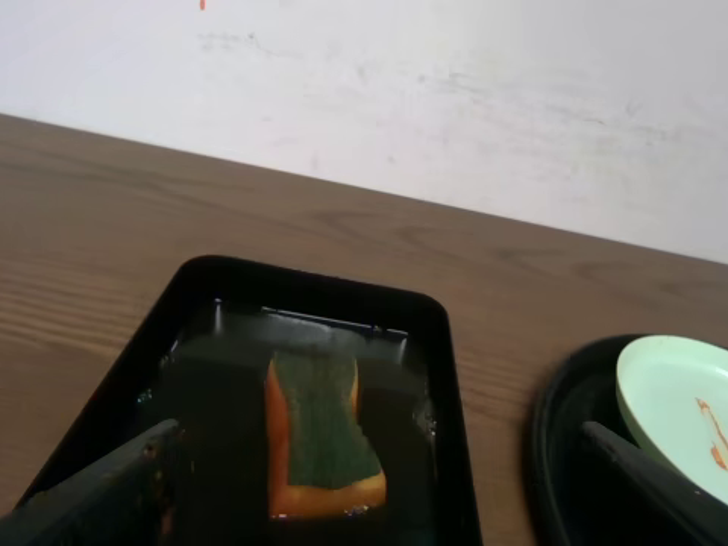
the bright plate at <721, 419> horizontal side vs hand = Right
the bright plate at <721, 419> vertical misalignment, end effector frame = Down: 189 millimeters
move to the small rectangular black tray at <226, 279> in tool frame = Left: 109 millimeters, then down: 87 millimeters, then forward: 244 millimeters
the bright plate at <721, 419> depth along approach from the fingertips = 213 millimeters
